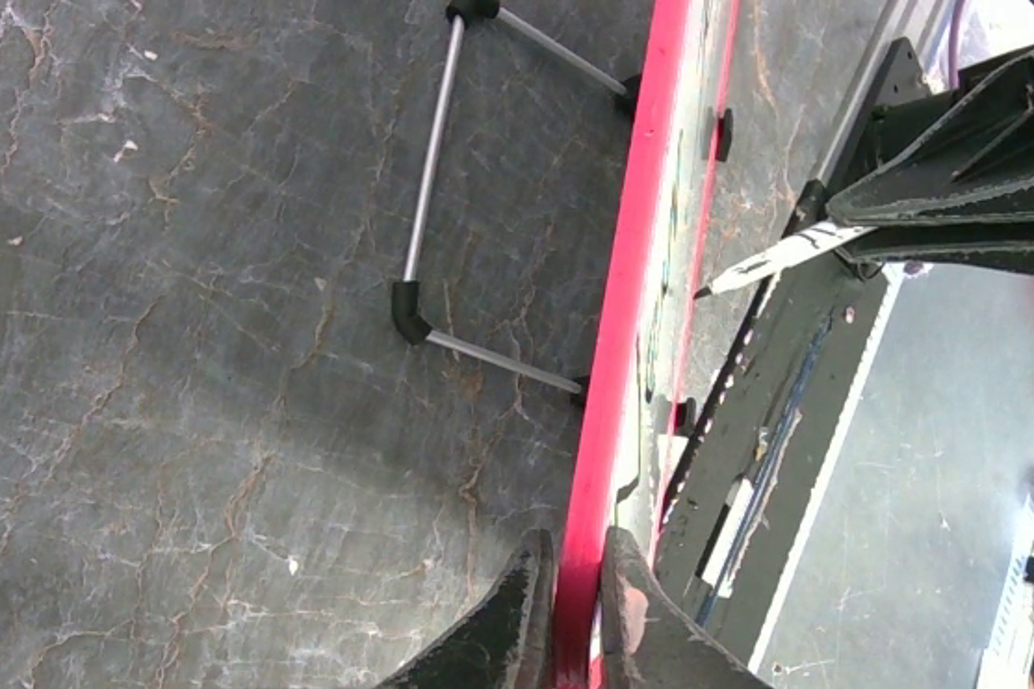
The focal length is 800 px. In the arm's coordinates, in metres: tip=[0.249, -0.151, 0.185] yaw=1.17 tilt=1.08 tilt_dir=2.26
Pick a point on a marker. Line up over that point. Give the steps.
Marker: at (812, 242)
Going straight down, the gripper lands at: (249, 507)
Gap right in the image ~ 0.150 m
Gap up in the image ~ 0.092 m
Image right, in the arm's axes = (cos(yaw), sin(yaw)) = (cos(1.17), sin(1.17)) = (0.390, 0.921)
Image up, in the arm's axes = (-sin(yaw), cos(yaw)) = (-0.921, 0.390)
Move = gap right * image right + gap up * image up = 0.150 * (0.390, 0.921) + 0.092 * (-0.921, 0.390) = (-0.026, 0.174) m
Target = tip + move = (0.249, -0.151) + (-0.026, 0.174) = (0.223, 0.023) m
Distance to move = sqrt((-0.026)**2 + 0.174**2) = 0.176 m
Lined up before the move (within 0.02 m)? 0.176 >= 0.02, so no
